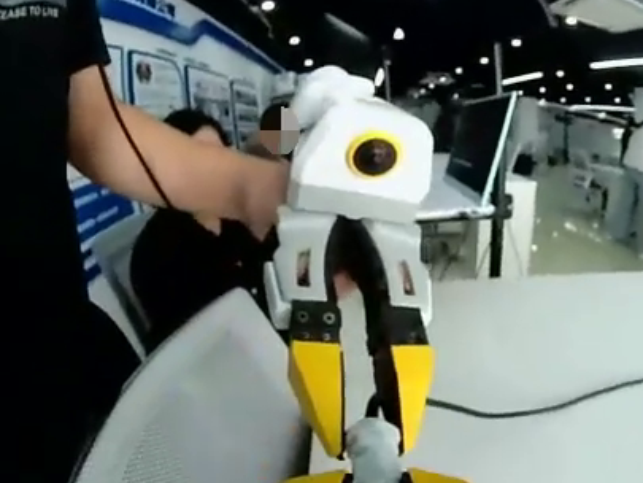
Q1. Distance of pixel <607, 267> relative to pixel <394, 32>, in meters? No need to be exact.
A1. 3.8 m.

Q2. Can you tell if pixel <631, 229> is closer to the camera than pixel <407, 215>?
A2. Nope.

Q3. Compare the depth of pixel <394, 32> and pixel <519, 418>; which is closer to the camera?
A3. Pixel <519, 418>.

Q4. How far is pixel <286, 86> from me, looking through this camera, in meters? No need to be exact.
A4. 4.2 m.

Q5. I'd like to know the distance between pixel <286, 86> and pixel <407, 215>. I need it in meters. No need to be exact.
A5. 4.6 m.

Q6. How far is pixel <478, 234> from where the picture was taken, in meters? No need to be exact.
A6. 1.9 m.

